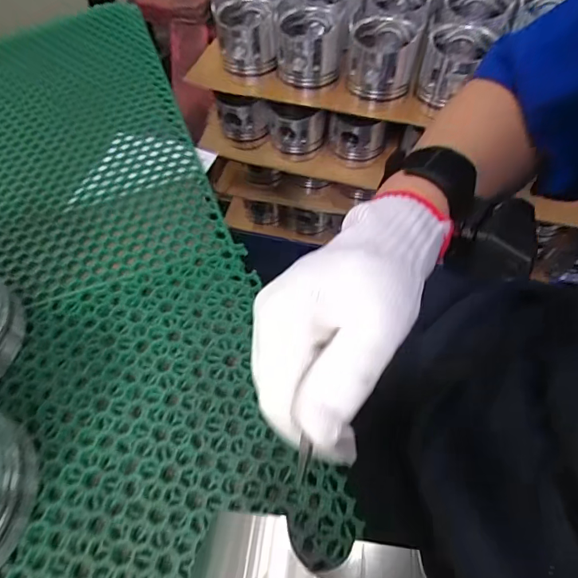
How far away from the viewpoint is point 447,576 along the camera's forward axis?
0.33m

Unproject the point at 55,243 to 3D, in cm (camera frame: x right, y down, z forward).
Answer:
(-18.2, -3.6, 32.6)

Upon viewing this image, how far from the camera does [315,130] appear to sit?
0.73 meters

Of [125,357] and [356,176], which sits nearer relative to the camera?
[125,357]

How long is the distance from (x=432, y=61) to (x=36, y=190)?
0.54m

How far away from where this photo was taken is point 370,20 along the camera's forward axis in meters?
0.65

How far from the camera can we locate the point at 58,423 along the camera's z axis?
0.25 metres

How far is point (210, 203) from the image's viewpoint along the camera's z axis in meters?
0.35

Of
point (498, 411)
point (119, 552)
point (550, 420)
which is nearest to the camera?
point (119, 552)

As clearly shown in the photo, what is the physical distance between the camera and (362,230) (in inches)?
8.20

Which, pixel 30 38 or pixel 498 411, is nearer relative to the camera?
pixel 498 411

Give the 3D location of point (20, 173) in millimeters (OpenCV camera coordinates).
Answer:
(-239, -103, 374)

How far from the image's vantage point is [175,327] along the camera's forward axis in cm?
28.5

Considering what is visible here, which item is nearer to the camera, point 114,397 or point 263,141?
point 114,397

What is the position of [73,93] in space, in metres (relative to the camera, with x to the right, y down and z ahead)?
(-0.223, -0.203, 0.436)

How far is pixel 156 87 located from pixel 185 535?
404mm

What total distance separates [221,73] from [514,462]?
2.209 feet

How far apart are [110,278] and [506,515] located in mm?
340

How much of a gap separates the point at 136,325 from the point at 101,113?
25.0cm

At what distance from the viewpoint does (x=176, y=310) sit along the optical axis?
0.956ft

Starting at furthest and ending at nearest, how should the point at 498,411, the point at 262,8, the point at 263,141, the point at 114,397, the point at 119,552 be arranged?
the point at 263,141
the point at 262,8
the point at 498,411
the point at 114,397
the point at 119,552

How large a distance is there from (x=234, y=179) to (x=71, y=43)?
1.502ft

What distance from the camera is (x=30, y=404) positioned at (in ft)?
0.85
